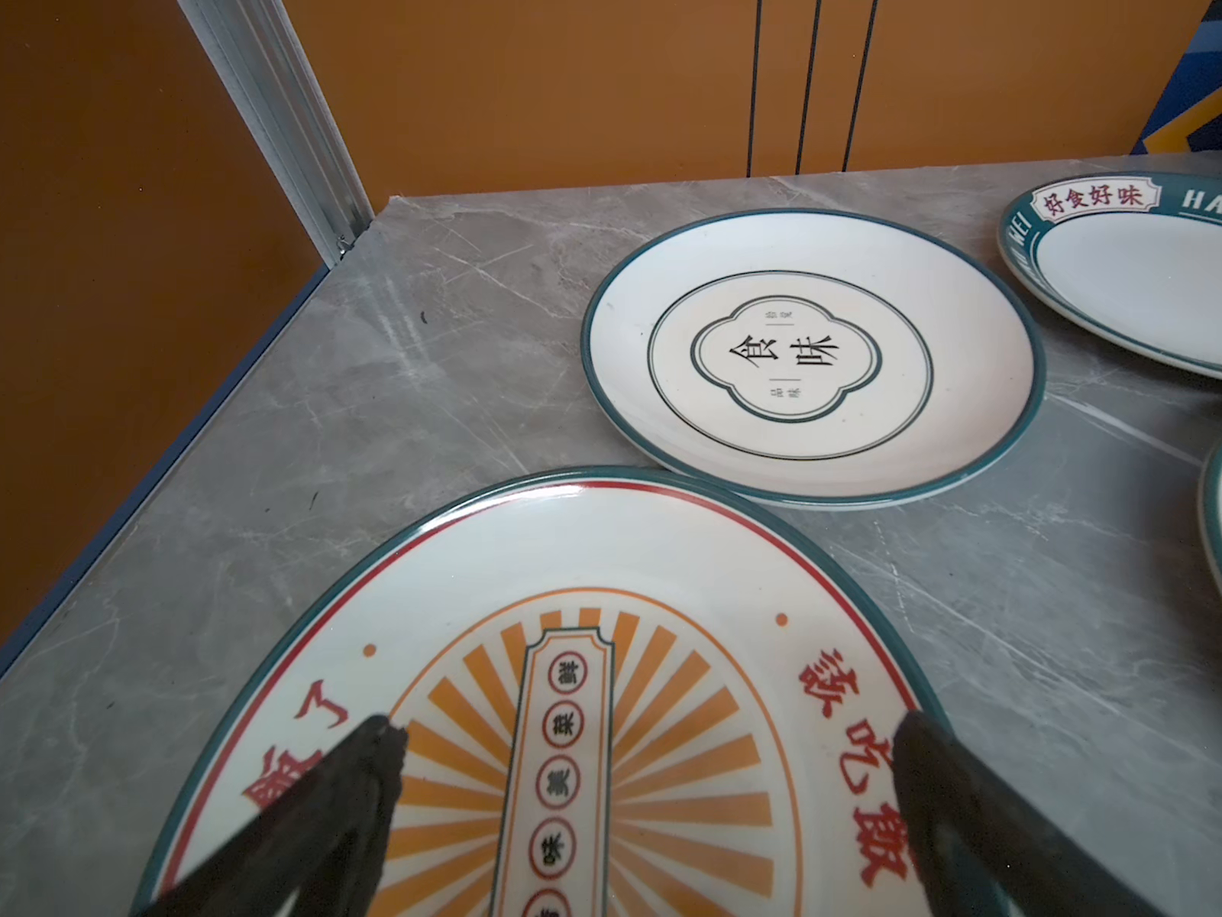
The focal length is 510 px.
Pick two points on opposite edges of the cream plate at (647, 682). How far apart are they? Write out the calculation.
Actual span ≈ 19.5 cm
Edges: (241, 692), (930, 692)
Span in the image = 930 - 241 = 689 px
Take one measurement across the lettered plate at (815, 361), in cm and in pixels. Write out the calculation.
Actual span ≈ 19.3 cm
Edges: (582, 348), (1043, 369)
Span in the image = sqrt((1043 - 582)^2 + (369 - 348)^2) = 461 px
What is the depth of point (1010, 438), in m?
0.18
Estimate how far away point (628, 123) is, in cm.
38.6
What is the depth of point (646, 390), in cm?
23.8
